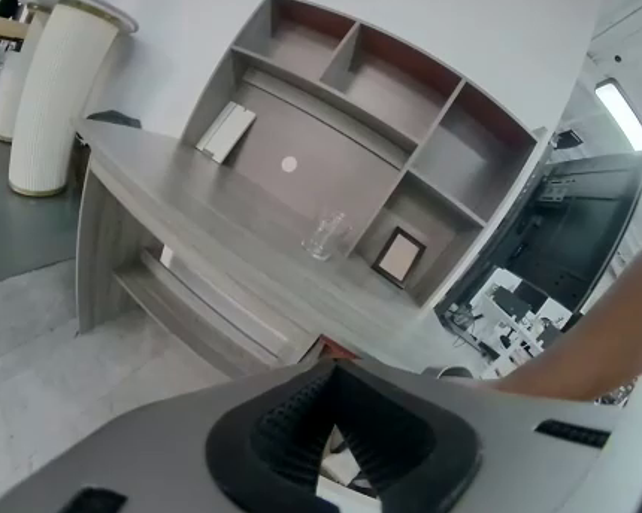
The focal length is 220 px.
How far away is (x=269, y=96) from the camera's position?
0.624 meters

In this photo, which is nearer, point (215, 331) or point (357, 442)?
point (357, 442)

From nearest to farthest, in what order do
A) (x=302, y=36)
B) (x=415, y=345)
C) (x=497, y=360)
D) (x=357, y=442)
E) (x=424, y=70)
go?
(x=357, y=442), (x=415, y=345), (x=424, y=70), (x=302, y=36), (x=497, y=360)

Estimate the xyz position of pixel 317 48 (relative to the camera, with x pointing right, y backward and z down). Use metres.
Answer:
(-0.018, -0.547, -0.656)

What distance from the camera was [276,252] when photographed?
37.5 cm

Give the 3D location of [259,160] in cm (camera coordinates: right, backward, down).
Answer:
(-20.6, -68.9, -31.5)

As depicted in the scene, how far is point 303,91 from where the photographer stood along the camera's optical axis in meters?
0.588

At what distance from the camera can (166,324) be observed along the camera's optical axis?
590 millimetres

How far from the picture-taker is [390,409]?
0.223ft

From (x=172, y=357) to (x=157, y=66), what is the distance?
48.31 inches

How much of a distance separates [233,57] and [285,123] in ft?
0.893

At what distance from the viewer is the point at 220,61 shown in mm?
505

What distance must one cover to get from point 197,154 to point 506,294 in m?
3.484

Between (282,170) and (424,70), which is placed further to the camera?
(282,170)

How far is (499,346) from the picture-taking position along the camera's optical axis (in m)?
2.851

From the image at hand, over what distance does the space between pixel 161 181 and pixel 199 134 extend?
435mm

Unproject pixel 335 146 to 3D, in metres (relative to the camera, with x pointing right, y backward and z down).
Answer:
(0.041, -0.629, -0.331)

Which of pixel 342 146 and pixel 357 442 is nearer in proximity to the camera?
pixel 357 442

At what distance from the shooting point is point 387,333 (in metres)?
0.345

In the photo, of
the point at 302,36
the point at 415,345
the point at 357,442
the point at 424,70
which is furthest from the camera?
the point at 302,36

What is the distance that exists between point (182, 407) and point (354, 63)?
2.635ft

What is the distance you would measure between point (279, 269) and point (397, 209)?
45.5cm

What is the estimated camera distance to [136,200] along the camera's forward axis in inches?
11.69
